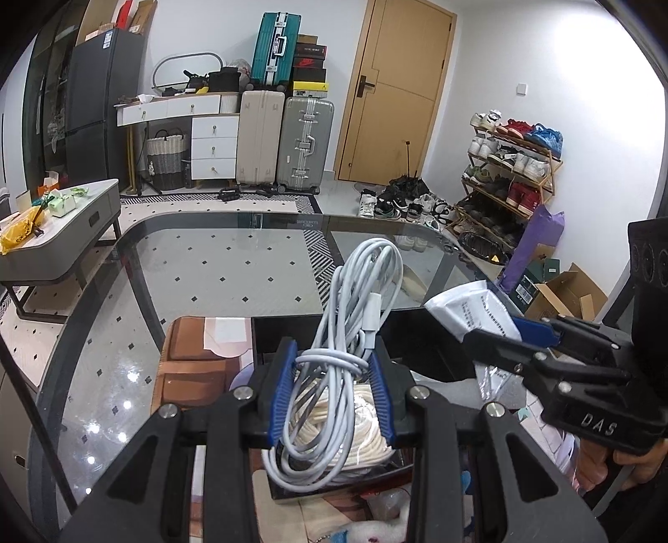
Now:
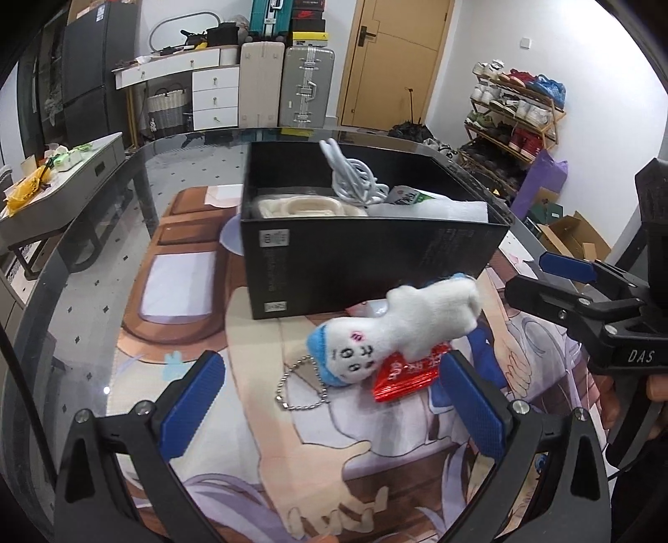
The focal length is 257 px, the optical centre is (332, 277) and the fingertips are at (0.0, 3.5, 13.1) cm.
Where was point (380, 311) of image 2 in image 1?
[391, 504]
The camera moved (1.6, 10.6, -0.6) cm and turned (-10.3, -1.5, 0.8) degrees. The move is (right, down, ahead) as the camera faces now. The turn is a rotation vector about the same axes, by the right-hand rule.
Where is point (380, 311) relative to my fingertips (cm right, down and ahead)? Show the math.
Same point in image 1: (391, 504)
Lens distortion: too large to triangulate
Estimated depth: about 14.7 cm
Right of the camera = (x - centre x) * depth / focal length = (380 - 332) * 14.7 / 257 = 2.7 cm
Down from the camera = (y - centre y) * depth / focal length = (311 - 277) * 14.7 / 257 = 1.9 cm
From the fingertips = (right, down, depth) - fingertips = (2.7, 1.9, 14.7) - (0.0, 3.5, 13.1) = (2.7, -1.6, 1.6) cm
If I closed now, would that point be between the fingertips? no
